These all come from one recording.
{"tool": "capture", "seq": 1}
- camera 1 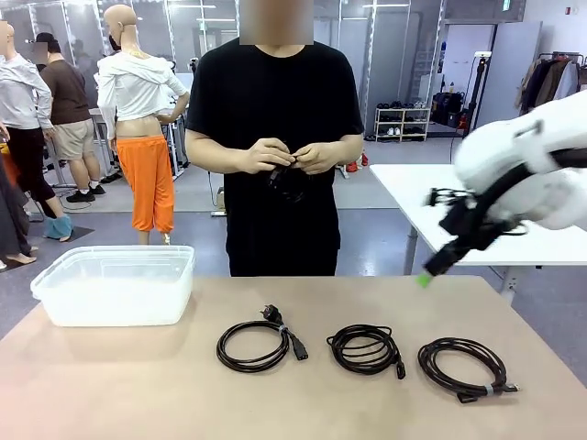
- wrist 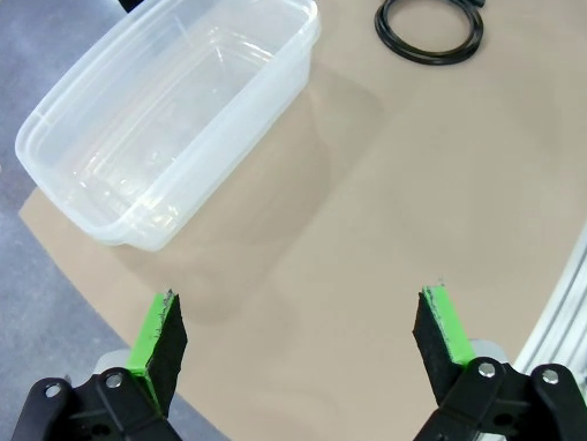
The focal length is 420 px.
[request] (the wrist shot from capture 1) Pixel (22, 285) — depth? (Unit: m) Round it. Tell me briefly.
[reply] About 1.43 metres.
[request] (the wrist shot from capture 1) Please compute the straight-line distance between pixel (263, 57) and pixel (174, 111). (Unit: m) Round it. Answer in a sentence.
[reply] I get 0.13 metres.
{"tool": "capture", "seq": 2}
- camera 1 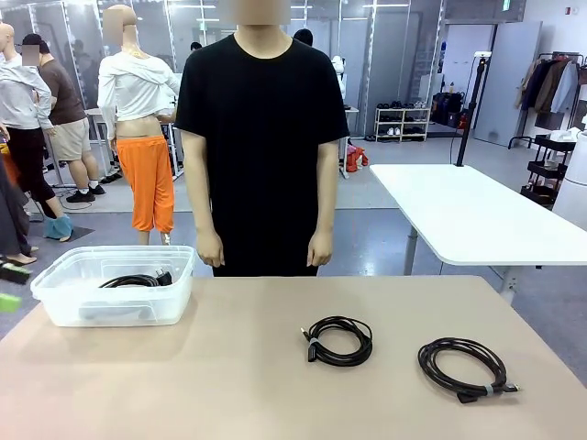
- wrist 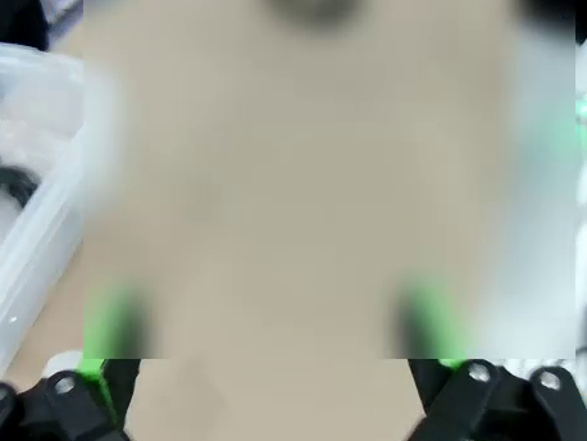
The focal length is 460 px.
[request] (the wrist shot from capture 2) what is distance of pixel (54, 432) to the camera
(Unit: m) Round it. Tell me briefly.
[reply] 0.09 metres from the camera.
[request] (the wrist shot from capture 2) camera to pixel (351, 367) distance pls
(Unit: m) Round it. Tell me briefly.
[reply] Somewhere near 0.38 metres.
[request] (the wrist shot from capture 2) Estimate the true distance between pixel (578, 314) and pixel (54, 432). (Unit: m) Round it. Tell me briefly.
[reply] Somewhere around 0.67 metres.
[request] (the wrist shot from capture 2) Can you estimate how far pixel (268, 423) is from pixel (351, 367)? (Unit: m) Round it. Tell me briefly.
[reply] Around 0.08 metres, point to point.
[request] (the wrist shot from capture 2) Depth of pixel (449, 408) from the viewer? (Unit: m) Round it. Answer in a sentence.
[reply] The depth is 0.09 metres.
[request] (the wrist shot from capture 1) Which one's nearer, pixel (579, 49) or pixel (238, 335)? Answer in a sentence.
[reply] The closer one is pixel (238, 335).
